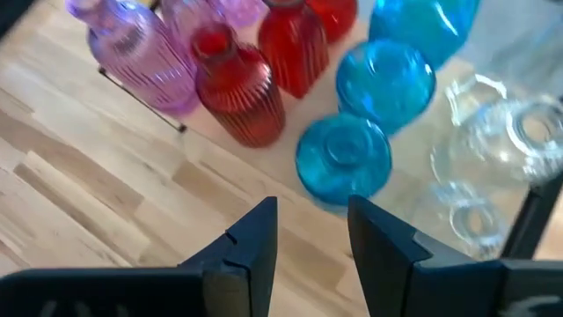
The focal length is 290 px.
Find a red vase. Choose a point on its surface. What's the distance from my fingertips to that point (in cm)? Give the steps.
Where the fingertips would meet: pixel (315, 207), depth ≈ 10.9 cm
Red vase: pixel (237, 91), depth ≈ 19.3 cm
Forward = object depth − fingertip depth = 19.3 − 10.9 = 8.4 cm
Right of the fingertips ≈ -4.4 cm
Down from the fingertips ≈ -6.4 cm
Distance = √(forward² + right² + down²) = √(8.4² + (-4.4)² + (-6.4)²) = 11.4 cm
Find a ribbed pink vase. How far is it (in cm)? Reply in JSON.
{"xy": [129, 39], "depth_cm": 20.9}
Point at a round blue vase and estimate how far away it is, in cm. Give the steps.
Location: (343, 155)
Edge pixels: (298, 174), (388, 142)
Span in the image = √((388 − 298)² + (174 − 142)²) = 96 px
Physical span ≈ 6.2 cm
Depth = focal length × physical span / span in the image = 290 × 6.2 / 96 = 18.7 cm
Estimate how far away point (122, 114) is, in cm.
48.0
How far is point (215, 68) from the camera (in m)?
0.176
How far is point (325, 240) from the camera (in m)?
0.393
